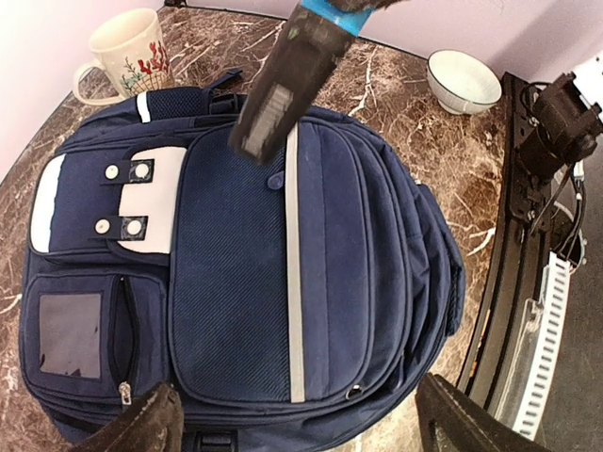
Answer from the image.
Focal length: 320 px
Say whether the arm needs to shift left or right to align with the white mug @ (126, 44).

Hmm, left.

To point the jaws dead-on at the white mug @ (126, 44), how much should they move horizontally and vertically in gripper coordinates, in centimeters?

Aligning the claw with the white mug @ (126, 44) in the end effector's frame takes 18.9 centimeters to the left and 15.5 centimeters up.

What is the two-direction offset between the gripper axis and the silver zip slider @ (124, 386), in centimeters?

Move 14.0 centimeters to the left and 11.9 centimeters down.

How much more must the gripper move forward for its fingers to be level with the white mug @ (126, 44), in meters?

Approximately 0.281 meters.

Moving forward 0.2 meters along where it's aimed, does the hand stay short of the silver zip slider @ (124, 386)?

No

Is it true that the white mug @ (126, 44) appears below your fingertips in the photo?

No.

